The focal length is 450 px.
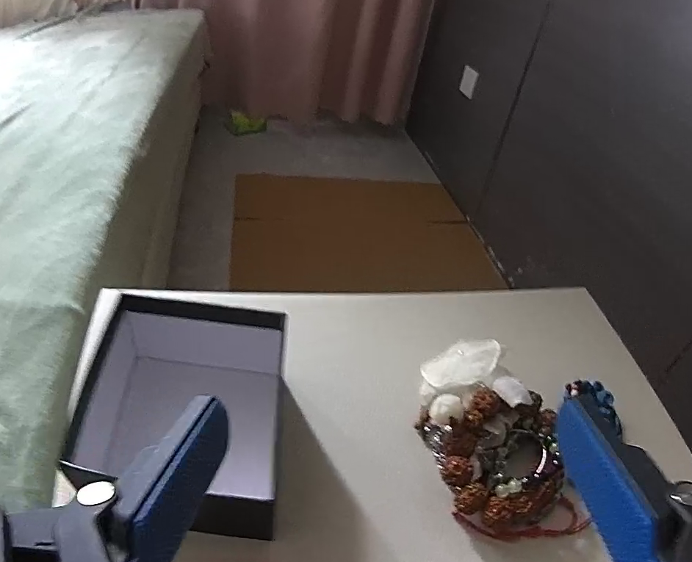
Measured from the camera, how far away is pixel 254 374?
29.5 cm

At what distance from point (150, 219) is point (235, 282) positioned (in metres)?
0.397

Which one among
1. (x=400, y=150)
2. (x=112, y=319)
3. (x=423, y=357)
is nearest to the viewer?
(x=112, y=319)

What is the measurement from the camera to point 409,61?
5.175 ft

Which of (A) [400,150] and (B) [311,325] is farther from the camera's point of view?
(A) [400,150]

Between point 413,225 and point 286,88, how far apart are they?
0.727m

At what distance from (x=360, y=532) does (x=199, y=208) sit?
3.729 ft

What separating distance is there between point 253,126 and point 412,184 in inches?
25.35

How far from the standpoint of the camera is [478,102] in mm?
1255

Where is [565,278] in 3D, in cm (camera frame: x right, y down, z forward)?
(48.9, -0.5, 93.1)

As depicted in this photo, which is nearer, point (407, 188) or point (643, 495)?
point (643, 495)

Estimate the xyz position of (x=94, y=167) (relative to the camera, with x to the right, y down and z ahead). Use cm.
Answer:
(-31.3, -13.7, 48.4)

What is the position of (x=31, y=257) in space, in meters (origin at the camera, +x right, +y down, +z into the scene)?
(-0.296, -0.020, 0.348)

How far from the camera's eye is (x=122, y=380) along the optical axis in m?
0.254

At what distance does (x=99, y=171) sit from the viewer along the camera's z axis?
0.477 meters

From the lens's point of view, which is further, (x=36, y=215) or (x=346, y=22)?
(x=346, y=22)

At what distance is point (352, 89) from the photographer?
62.98 inches

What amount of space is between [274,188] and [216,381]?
1130mm

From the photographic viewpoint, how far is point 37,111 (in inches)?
23.29

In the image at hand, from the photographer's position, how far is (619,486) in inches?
2.64

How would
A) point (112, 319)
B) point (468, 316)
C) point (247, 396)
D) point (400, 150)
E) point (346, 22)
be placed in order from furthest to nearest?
point (400, 150), point (346, 22), point (468, 316), point (247, 396), point (112, 319)

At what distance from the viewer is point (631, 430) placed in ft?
0.964

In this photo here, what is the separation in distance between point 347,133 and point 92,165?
4.498 feet
